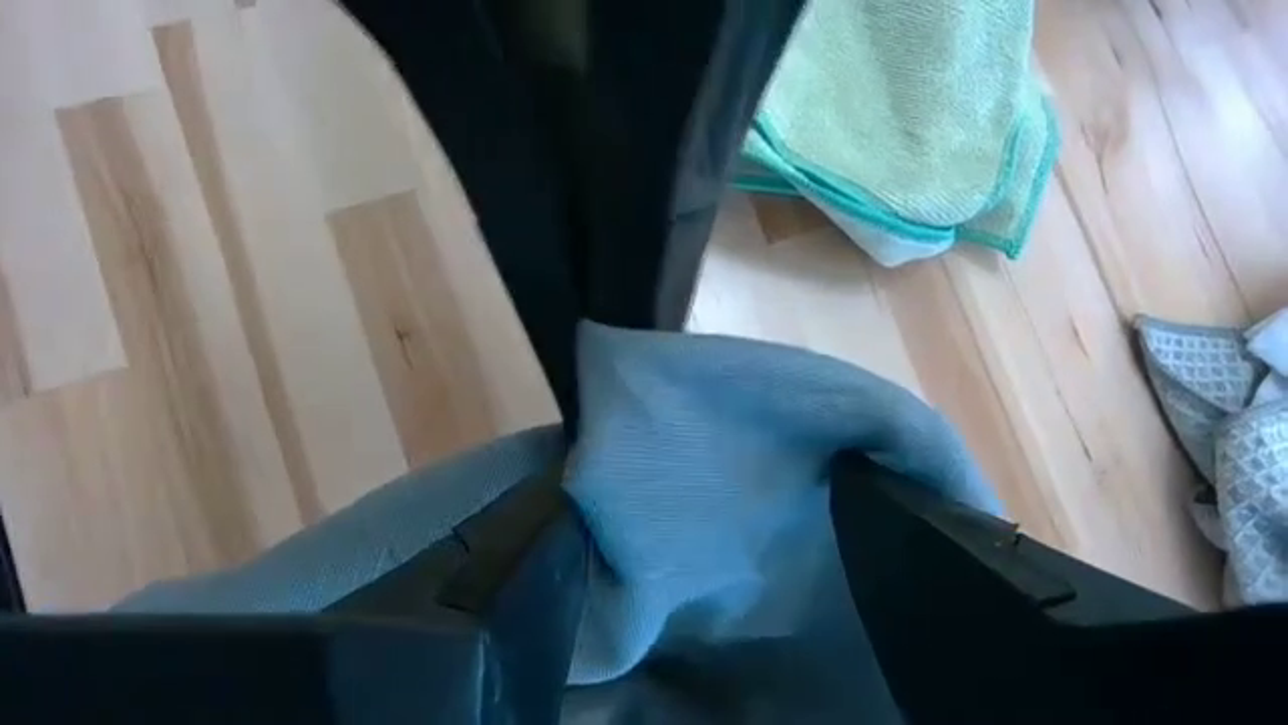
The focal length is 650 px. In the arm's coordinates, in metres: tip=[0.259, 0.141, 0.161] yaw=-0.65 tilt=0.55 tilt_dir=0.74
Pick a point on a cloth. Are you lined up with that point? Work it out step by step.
Cloth: at (906, 133)
Spot straight below the gripper: (715, 475)
Offset right in the image ≈ 0.111 m
Offset up in the image ≈ 0.143 m
Image right, in the arm's axes = (cos(yaw), sin(yaw)) = (cos(-0.65), sin(-0.65)) = (0.796, -0.605)
Image up, in the arm's axes = (-sin(yaw), cos(yaw)) = (0.605, 0.796)
Move = offset right × image right + offset up × image up = 0.111 × (0.796, -0.605) + 0.143 × (0.605, 0.796) = (0.175, 0.047) m
Target = tip + move = (0.259, 0.141) + (0.175, 0.047) = (0.434, 0.188) m
Length of the move = √(0.175² + 0.047²) = 0.181 m
Lined up (within 0.02 m)? 0.181 ≥ 0.02, so no
